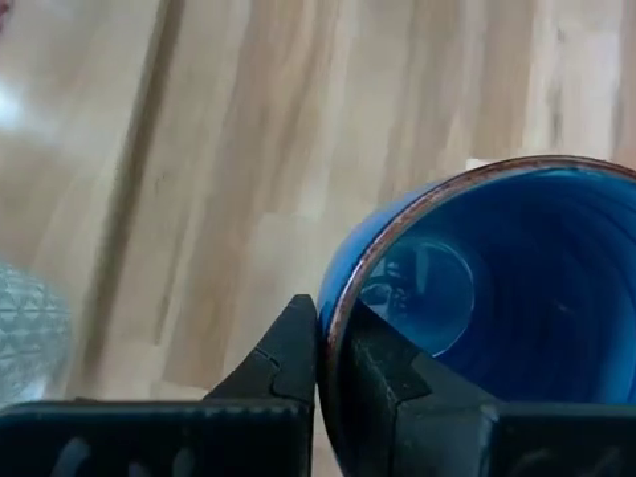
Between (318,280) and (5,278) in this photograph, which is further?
(318,280)

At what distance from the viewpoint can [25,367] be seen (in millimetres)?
182

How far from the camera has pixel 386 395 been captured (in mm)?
64

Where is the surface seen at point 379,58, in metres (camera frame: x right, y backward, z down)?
(0.042, -0.298, -0.123)

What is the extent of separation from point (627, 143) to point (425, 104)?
129mm

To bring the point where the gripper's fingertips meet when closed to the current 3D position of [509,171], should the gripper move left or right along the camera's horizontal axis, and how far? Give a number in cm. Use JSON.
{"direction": "right", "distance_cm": 3.2}

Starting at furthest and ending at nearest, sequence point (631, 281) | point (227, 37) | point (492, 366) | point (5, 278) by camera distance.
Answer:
1. point (227, 37)
2. point (5, 278)
3. point (492, 366)
4. point (631, 281)

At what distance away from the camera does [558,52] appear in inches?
11.66

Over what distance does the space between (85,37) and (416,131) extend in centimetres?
21.8

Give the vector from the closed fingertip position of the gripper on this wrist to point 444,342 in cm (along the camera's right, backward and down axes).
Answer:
(4.3, -4.9, 1.8)

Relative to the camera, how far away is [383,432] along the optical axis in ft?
0.217

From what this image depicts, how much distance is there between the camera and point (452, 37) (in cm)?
30.0

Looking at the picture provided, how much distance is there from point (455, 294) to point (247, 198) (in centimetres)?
16.5

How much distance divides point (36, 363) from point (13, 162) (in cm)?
12.7

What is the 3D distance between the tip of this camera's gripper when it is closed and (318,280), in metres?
0.164

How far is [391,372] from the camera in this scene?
68 millimetres

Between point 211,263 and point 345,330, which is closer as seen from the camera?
point 345,330

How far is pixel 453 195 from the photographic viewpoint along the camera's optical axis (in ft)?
0.266

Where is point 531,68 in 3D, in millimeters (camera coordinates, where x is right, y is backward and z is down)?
(142, -295, -114)

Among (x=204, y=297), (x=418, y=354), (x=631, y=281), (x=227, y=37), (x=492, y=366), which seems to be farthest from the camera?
(x=227, y=37)

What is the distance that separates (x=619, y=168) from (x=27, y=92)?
11.70 inches

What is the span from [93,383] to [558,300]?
0.264m

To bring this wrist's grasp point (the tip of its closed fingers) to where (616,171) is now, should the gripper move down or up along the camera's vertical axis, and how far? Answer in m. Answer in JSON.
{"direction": "up", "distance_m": 0.032}

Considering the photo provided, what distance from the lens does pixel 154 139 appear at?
29.1 cm

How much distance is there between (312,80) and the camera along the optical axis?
296 millimetres

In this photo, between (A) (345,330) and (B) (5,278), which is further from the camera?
(B) (5,278)

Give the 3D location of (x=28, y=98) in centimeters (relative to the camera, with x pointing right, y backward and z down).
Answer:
(-17.6, -24.9, -8.5)
